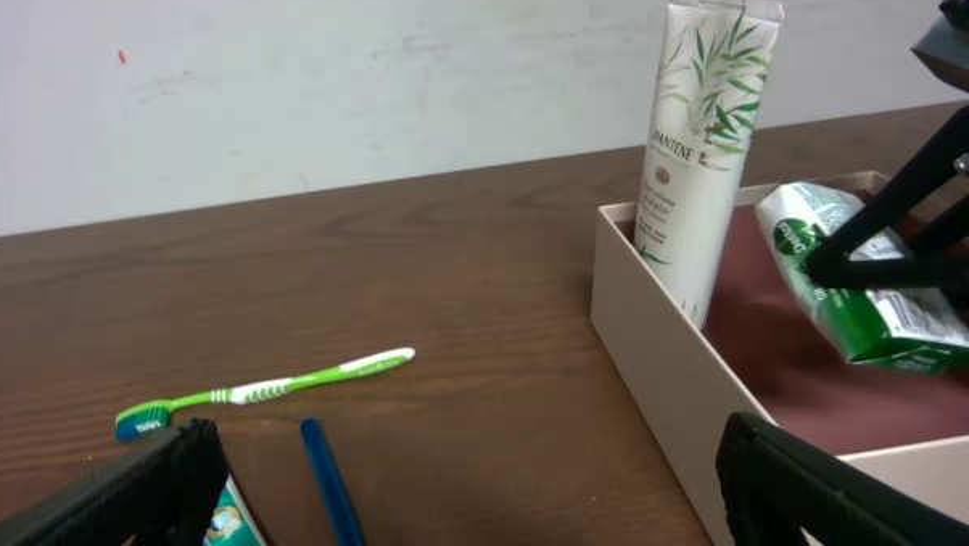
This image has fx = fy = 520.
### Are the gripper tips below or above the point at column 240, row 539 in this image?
Above

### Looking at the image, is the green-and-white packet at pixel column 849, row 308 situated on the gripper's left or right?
Right

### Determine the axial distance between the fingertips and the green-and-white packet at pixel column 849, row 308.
4.0 in

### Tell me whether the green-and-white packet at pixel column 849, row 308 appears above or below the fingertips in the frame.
Above

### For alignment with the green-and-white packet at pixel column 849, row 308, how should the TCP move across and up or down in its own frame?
Right: 6.0 in, down: 1.3 in

